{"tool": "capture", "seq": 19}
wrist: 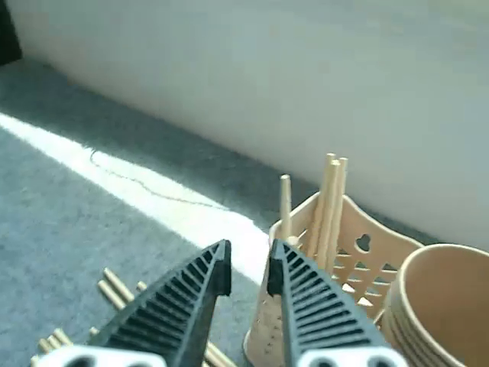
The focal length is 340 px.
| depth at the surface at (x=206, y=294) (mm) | 104 |
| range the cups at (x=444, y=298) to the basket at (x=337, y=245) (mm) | 74 |
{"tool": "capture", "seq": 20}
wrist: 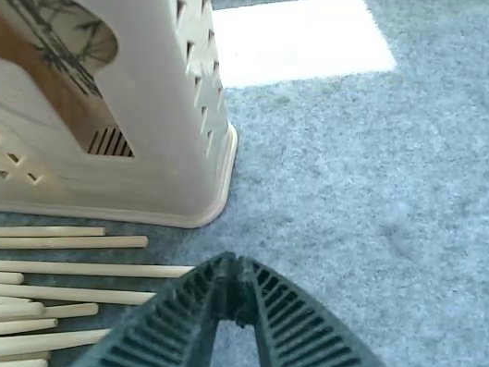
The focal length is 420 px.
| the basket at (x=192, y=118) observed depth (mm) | 160 |
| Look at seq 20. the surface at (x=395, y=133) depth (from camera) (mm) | 238 |
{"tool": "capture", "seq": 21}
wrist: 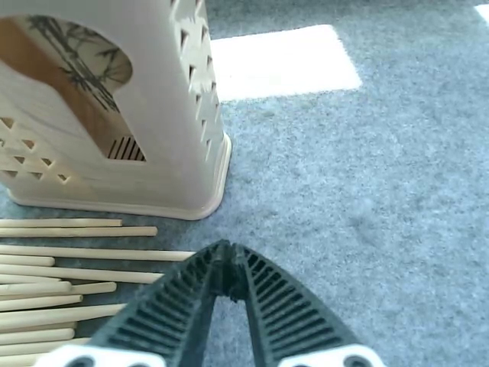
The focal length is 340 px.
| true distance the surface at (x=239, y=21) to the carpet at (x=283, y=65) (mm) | 75 |
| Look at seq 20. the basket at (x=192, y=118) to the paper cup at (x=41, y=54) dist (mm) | 53 |
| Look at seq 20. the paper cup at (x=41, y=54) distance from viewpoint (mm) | 133 |
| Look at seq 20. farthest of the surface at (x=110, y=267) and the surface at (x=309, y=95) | surface at (x=309, y=95) |
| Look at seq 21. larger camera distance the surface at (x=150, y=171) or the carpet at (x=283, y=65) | carpet at (x=283, y=65) |
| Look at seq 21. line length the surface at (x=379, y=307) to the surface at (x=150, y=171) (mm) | 139 |
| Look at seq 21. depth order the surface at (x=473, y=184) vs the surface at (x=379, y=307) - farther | surface at (x=473, y=184) |
